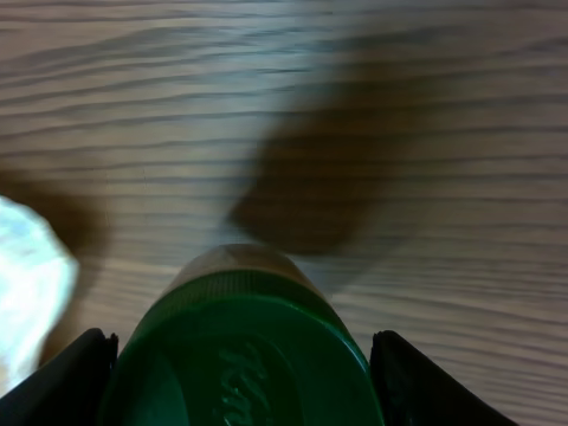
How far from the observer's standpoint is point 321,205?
0.179 m

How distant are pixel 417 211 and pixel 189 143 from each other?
0.106m

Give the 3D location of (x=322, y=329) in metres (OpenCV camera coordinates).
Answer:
(0.008, 0.024, 0.079)

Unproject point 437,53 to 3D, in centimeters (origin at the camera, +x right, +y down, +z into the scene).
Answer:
(5.7, -5.9, 14.6)

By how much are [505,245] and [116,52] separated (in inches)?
7.48

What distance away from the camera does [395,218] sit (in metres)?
0.178

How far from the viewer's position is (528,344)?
19.8 cm

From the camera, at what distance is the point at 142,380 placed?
0.074 m

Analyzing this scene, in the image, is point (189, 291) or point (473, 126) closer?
point (189, 291)

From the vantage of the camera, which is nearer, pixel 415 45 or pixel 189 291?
pixel 189 291

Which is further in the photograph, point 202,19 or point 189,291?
point 202,19

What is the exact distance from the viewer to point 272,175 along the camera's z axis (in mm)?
176

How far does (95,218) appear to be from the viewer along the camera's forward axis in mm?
199

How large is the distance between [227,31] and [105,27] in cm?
5.3

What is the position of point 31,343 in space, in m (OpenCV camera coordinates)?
(-0.144, 0.075, 0.207)

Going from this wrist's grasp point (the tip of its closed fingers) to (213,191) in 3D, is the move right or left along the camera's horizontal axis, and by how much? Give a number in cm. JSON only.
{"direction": "left", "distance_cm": 2.6}

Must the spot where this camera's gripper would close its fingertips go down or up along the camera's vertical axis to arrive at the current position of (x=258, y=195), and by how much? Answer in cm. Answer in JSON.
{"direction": "up", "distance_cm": 4.3}

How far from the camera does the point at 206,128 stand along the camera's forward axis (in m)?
0.169

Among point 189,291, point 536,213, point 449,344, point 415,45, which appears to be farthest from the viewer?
point 449,344

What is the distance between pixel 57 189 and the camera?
0.194 metres

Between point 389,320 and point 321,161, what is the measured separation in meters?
0.093

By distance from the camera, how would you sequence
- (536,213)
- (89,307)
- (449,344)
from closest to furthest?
1. (536,213)
2. (449,344)
3. (89,307)

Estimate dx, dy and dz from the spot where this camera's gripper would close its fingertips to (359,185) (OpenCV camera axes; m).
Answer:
(0.041, -0.047, 0.078)

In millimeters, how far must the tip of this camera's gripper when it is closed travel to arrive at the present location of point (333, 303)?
114

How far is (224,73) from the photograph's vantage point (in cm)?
15.8

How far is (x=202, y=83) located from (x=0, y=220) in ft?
0.377

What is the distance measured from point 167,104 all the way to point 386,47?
93mm
